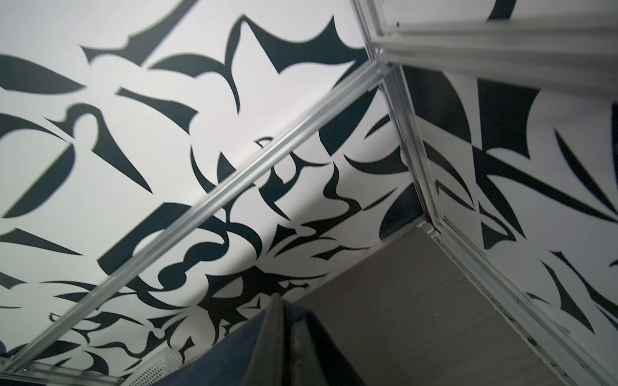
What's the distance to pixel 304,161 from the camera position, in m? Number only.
0.47
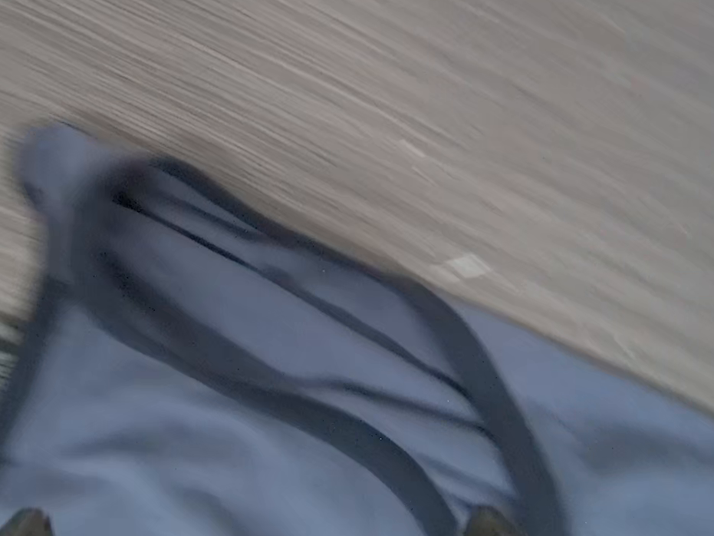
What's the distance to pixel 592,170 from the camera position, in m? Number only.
0.28
